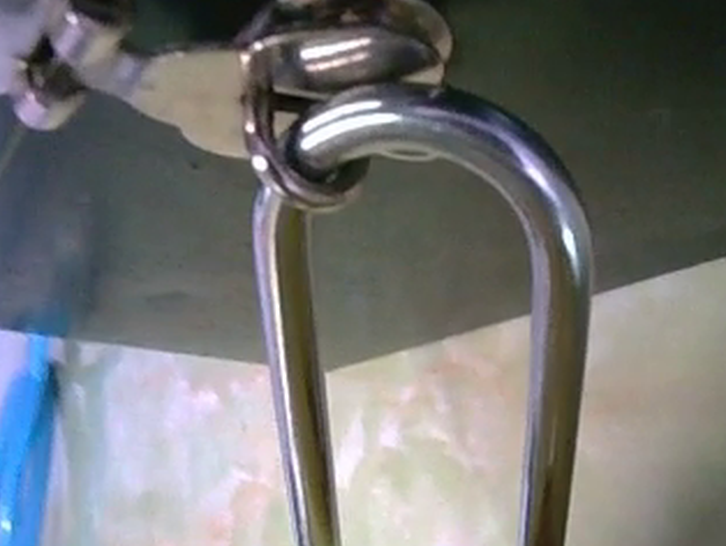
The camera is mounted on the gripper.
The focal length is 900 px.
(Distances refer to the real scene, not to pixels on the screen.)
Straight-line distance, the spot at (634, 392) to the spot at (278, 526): 10 cm.
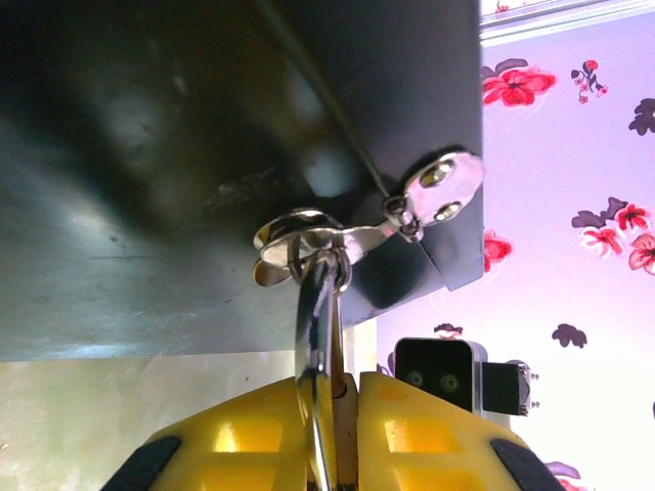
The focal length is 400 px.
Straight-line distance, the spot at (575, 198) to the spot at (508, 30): 30 cm.
